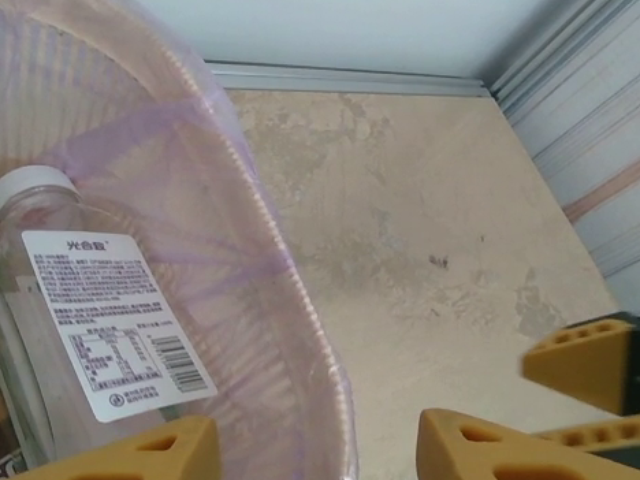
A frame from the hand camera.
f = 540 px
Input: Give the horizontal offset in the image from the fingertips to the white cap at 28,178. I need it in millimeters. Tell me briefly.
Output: Maybe 132mm to the left.
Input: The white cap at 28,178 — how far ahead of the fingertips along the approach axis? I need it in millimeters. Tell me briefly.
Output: 163mm in the pointing direction.
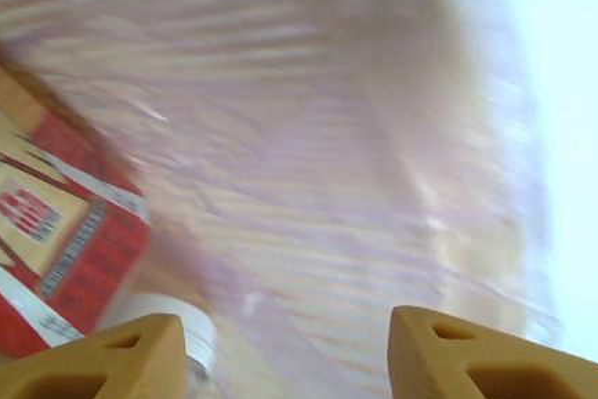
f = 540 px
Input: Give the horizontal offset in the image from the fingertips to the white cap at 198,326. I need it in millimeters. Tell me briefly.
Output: Maybe 27mm to the left.
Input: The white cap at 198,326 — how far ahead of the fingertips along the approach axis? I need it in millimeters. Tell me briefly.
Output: 59mm in the pointing direction.
